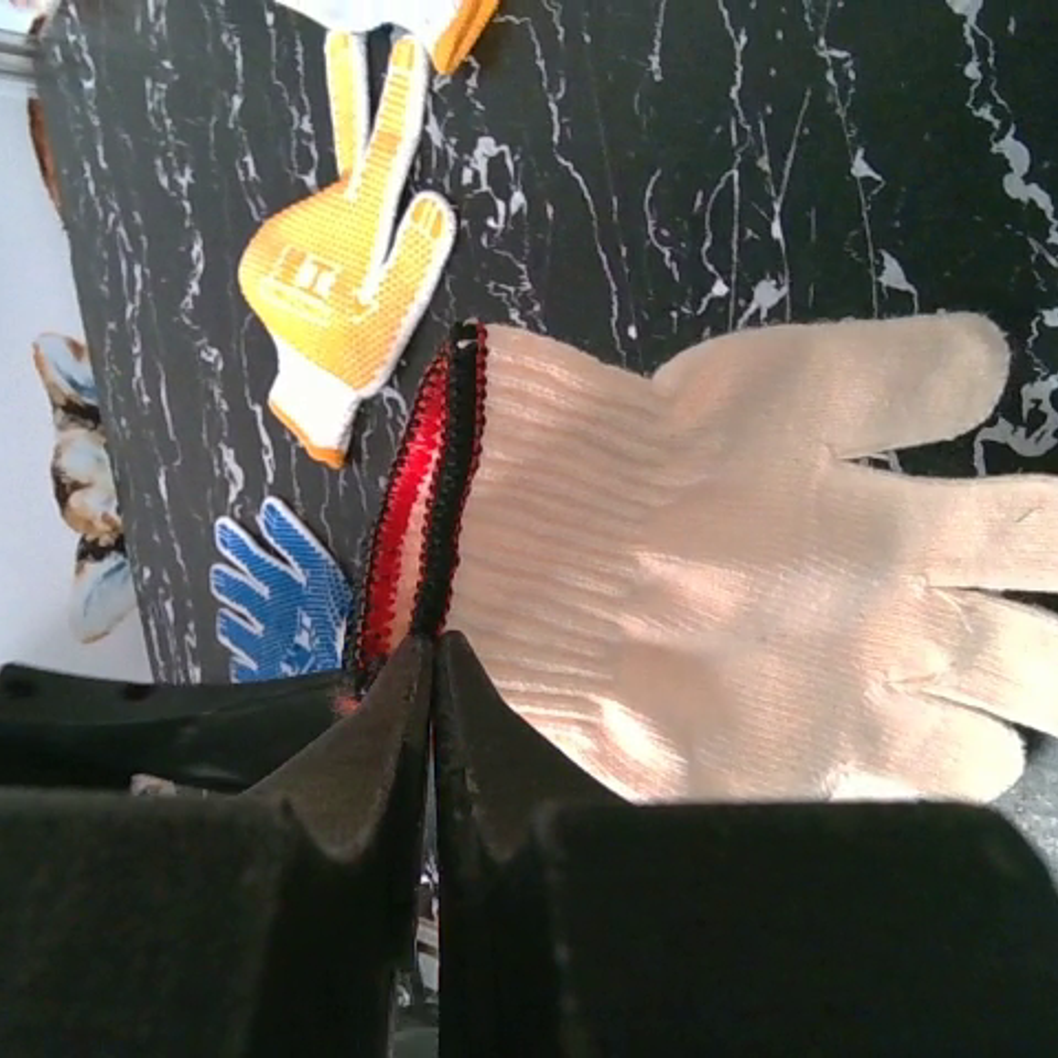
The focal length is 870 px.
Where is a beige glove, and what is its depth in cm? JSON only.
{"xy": [730, 611], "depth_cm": 19.6}
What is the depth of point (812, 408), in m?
0.187
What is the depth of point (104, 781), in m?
0.258
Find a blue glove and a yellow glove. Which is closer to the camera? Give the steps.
Blue glove: at (285, 596), depth ≈ 55.9 cm
Yellow glove: at (340, 303), depth ≈ 44.0 cm
Comparison: 44.0 < 55.9
Answer: yellow glove
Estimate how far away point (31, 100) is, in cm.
82.6
